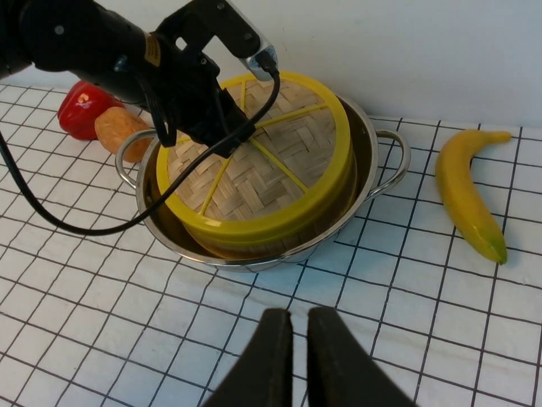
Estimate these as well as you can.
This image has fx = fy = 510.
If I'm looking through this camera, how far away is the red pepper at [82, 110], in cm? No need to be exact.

75 cm

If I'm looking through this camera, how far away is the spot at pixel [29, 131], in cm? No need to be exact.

85 cm

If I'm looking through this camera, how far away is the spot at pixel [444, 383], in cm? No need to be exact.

46 cm

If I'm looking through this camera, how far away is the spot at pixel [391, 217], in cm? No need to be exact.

59 cm

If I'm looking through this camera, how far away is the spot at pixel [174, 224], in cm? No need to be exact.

58 cm

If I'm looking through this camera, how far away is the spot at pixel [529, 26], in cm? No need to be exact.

53 cm

